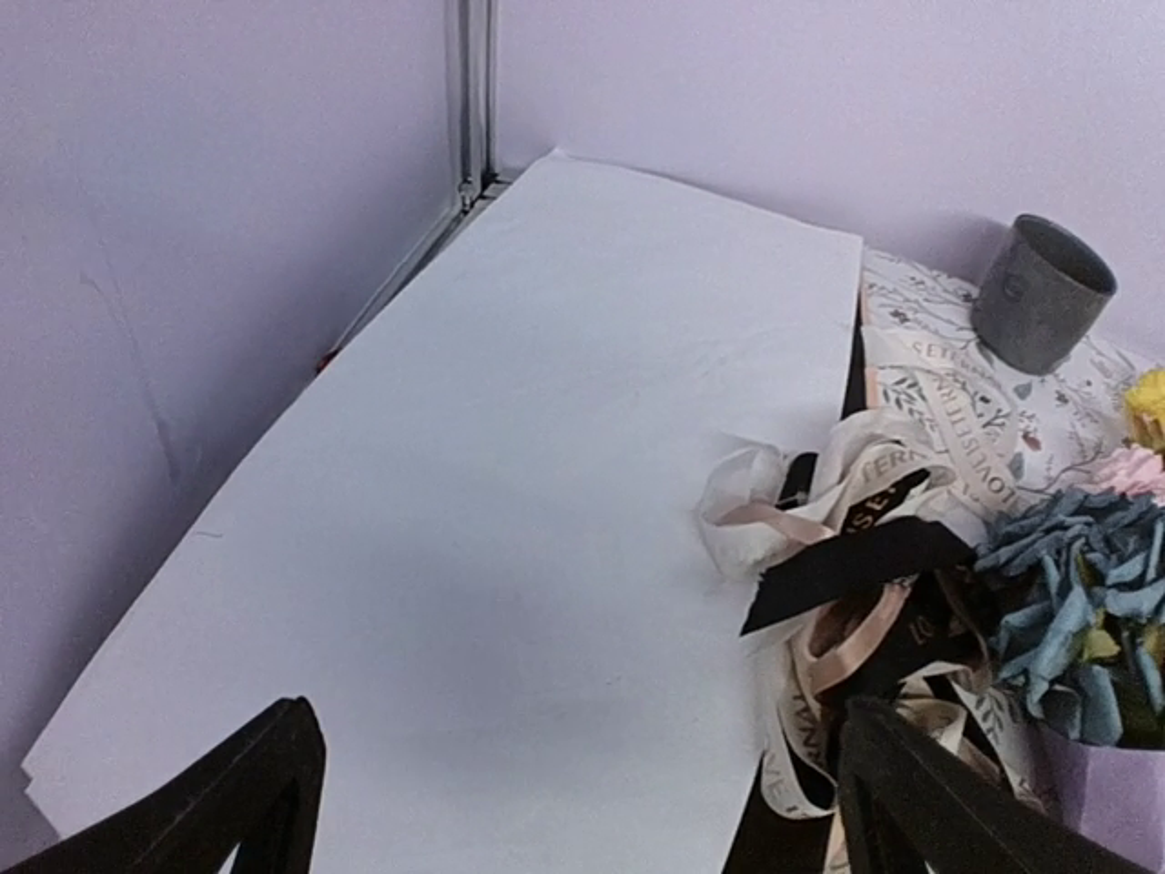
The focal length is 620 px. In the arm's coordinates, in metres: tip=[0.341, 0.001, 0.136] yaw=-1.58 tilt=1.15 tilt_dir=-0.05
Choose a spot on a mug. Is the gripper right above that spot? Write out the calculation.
Mug: pixel (1045, 290)
Where the gripper would land: (548, 811)
Gap right in the image ~ 0.309 m
Gap up in the image ~ 0.252 m
Image right, in the arm's axes = (cos(yaw), sin(yaw)) = (cos(-1.58), sin(-1.58)) = (-0.009, -1.000)
Image up, in the arm's axes = (-sin(yaw), cos(yaw)) = (1.000, -0.009)
Move = gap right * image right + gap up * image up = 0.309 * (-0.009, -1.000) + 0.252 * (1.000, -0.009) = (0.249, -0.311) m
Target = tip + move = (0.341, 0.001) + (0.249, -0.311) = (0.590, -0.310) m
Length of the move = sqrt(0.249**2 + (-0.311)**2) = 0.398 m
Lined up (within 0.02 m)? 0.398 >= 0.02, so no
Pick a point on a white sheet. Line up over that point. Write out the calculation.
White sheet: pixel (455, 554)
Where the gripper would land: (548, 811)
Gap right in the image ~ -0.041 m
Gap up in the image ~ 0.105 m
Image right, in the arm's axes = (cos(yaw), sin(yaw)) = (cos(-1.58), sin(-1.58)) = (-0.009, -1.000)
Image up, in the arm's axes = (-sin(yaw), cos(yaw)) = (1.000, -0.009)
Move = gap right * image right + gap up * image up = -0.041 * (-0.009, -1.000) + 0.105 * (1.000, -0.009) = (0.105, 0.040) m
Target = tip + move = (0.341, 0.001) + (0.105, 0.040) = (0.446, 0.041) m
Length of the move = sqrt(0.105**2 + 0.040**2) = 0.112 m
Lined up before moving (within 0.02 m)? 0.112 >= 0.02, so no
